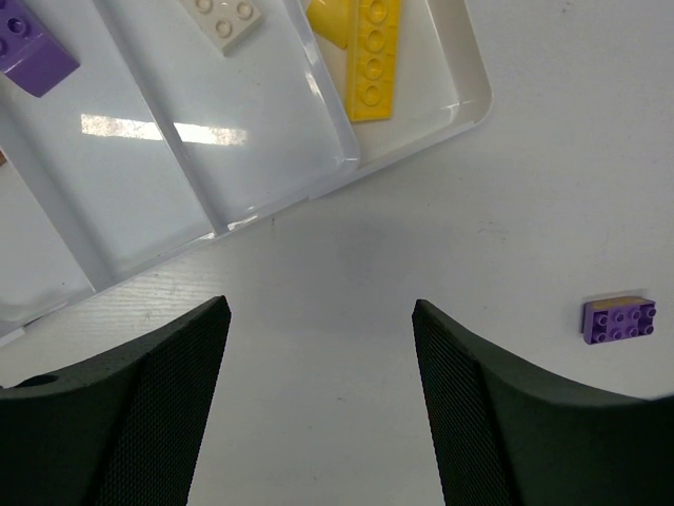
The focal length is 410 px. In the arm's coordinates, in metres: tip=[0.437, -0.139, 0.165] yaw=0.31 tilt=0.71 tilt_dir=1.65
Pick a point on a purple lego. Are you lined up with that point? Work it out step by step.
Purple lego: at (34, 60)
Going straight down, the gripper lands at: (288, 239)
Gap right in the picture ~ -0.141 m
Gap up in the picture ~ 0.107 m
Picture right, in the arm's axes = (cos(yaw), sin(yaw)) = (cos(0.31), sin(0.31)) = (0.952, 0.305)
Picture up, in the arm's axes = (-sin(yaw), cos(yaw)) = (-0.305, 0.952)
Move = gap right * picture right + gap up * picture up = -0.141 * (0.952, 0.305) + 0.107 * (-0.305, 0.952) = (-0.167, 0.059) m
Target = tip + move = (0.437, -0.139) + (-0.167, 0.059) = (0.270, -0.080) m
Distance to move = sqrt((-0.167)**2 + 0.059**2) = 0.177 m
Lined up (within 0.02 m)? 0.177 >= 0.02, so no
